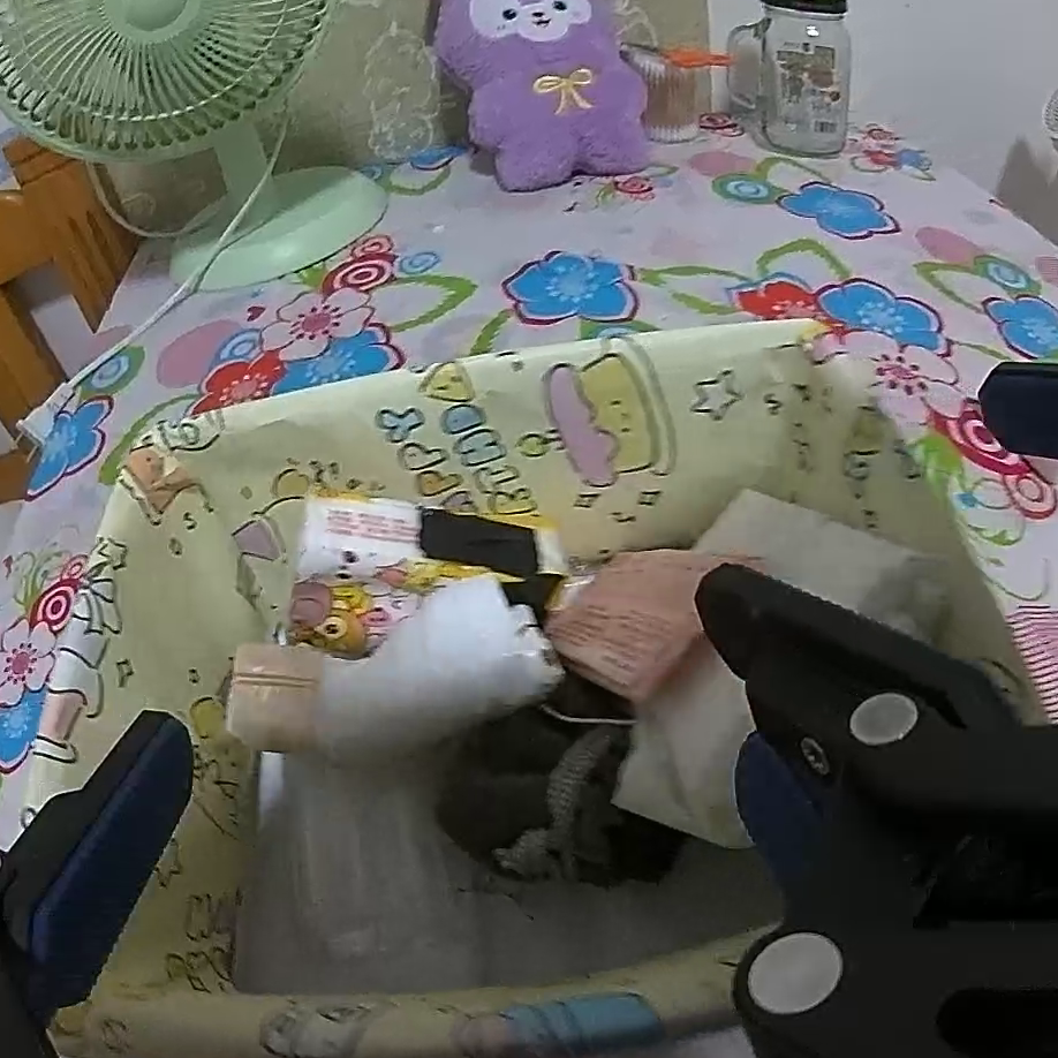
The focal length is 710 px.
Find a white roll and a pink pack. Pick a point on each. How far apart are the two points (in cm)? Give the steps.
White roll: at (452, 674), depth ≈ 17.3 cm
Pink pack: at (626, 627), depth ≈ 15.8 cm
Offset in the image plane ≈ 4.2 cm
Depth offset = 17.3 − 15.8 = 1.5 cm
Straight-line distance = √(offset in the image plane² + depth offset²) = √(4.2² + 1.5²) = 4.5 cm
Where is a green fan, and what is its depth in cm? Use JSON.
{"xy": [152, 6], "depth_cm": 26.6}
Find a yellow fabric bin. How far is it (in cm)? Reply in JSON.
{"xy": [567, 408], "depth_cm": 18.3}
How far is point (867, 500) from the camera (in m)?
0.15
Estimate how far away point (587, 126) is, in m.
0.44
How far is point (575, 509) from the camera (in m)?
0.21
